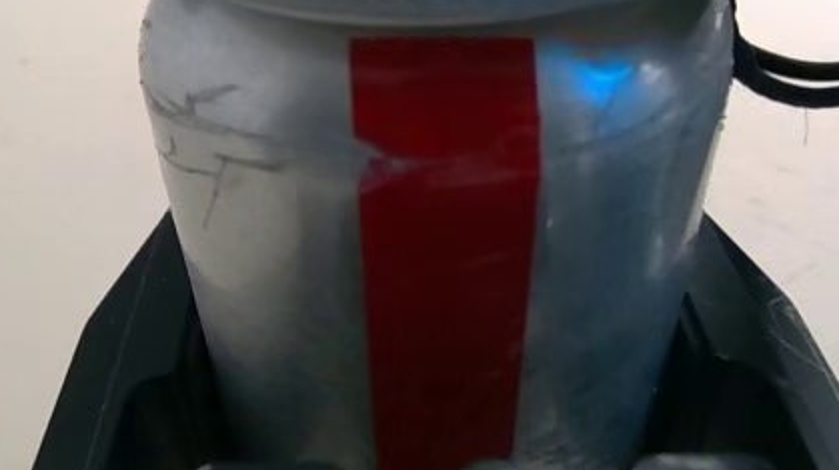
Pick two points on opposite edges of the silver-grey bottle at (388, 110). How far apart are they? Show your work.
True size ≈ 5.2 cm
Edge pixels: (151, 110), (721, 110)
Size in pixels = 721 - 151 = 570 px
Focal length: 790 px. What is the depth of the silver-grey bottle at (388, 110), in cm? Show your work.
Depth = focal length × true size / size in pixels = 790 × 5.2 / 570 = 7.2 cm
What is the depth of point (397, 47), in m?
0.06
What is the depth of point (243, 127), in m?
0.07
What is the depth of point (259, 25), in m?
0.07
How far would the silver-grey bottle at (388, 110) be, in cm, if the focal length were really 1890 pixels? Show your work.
Depth = focal length × true size / size in pixels = 1890 × 5.2 / 570 = 17.2 cm
